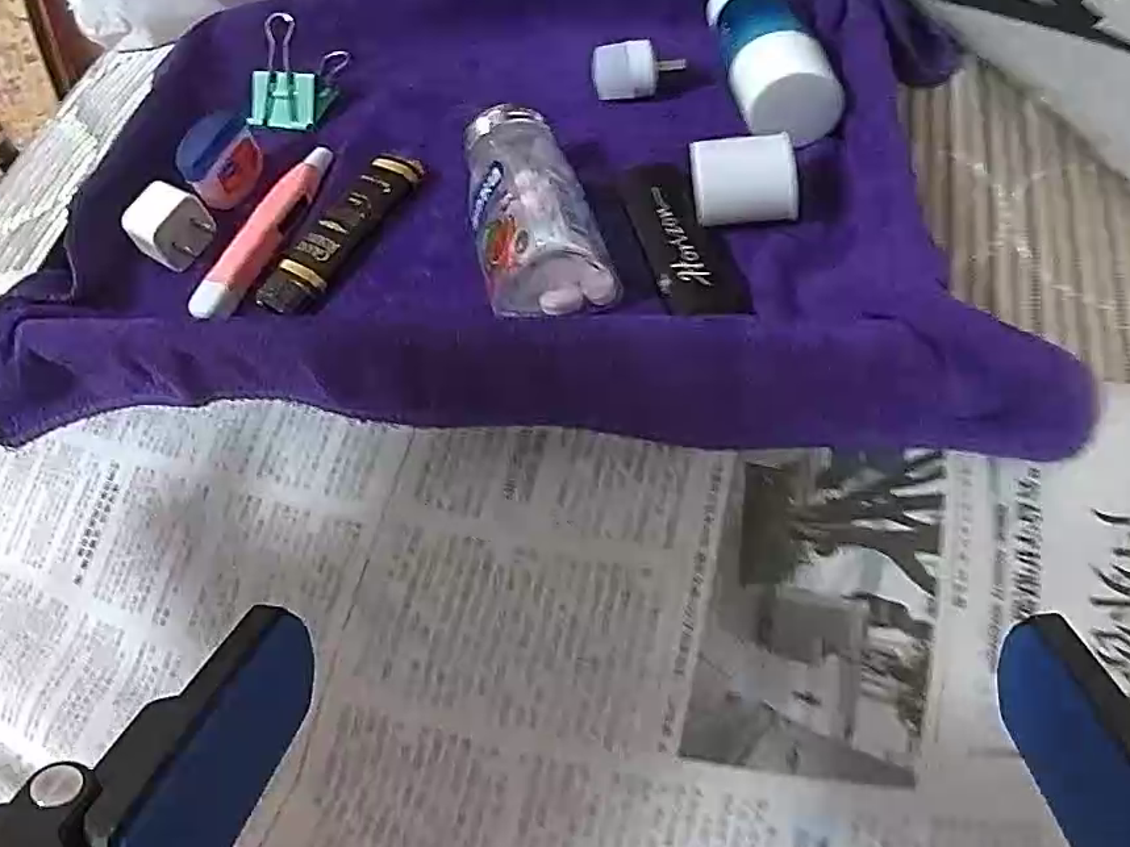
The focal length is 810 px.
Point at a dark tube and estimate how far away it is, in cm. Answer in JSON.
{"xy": [342, 251], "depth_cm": 27.3}
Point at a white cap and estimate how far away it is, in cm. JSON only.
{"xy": [743, 179], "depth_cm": 25.0}
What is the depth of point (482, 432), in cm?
24.2
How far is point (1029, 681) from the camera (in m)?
0.10
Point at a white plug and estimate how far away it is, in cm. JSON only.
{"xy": [169, 225], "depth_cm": 27.5}
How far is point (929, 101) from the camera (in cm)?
30.5
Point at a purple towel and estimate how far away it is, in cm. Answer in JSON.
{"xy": [432, 372], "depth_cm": 22.5}
